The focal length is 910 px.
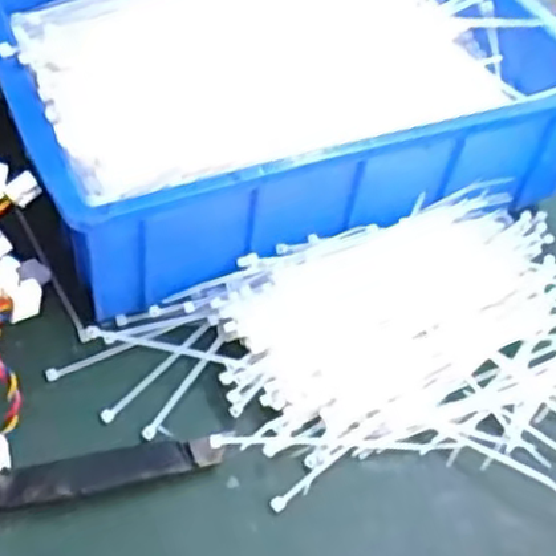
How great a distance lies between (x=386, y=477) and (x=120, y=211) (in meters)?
0.170

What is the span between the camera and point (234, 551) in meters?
0.385

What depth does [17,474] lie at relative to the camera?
0.388m

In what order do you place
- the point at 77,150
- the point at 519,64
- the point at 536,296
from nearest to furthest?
the point at 77,150, the point at 536,296, the point at 519,64

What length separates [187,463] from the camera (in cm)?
39.4

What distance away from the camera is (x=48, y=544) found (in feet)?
1.219

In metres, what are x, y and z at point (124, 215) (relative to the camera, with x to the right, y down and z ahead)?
(-0.067, -0.027, 0.390)

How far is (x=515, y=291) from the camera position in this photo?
48.0cm

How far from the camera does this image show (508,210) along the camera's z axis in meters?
0.523

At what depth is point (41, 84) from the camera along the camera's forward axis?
43.1cm

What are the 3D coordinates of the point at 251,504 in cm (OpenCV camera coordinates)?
(-1.2, 10.0, 39.7)

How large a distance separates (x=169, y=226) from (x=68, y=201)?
4.8cm

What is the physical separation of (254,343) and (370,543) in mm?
105

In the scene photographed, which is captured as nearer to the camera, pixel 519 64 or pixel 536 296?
pixel 536 296

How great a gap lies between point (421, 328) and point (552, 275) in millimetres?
90

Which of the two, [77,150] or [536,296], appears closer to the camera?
[77,150]

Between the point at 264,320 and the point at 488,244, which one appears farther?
the point at 488,244

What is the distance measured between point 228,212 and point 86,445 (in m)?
0.125

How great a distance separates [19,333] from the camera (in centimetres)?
44.1

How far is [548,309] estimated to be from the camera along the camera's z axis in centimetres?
47.7

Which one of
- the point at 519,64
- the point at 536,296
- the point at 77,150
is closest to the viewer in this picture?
the point at 77,150

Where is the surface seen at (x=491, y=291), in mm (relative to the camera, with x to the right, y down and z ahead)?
(110, 7, 477)

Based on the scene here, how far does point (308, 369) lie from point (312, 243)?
6.9cm
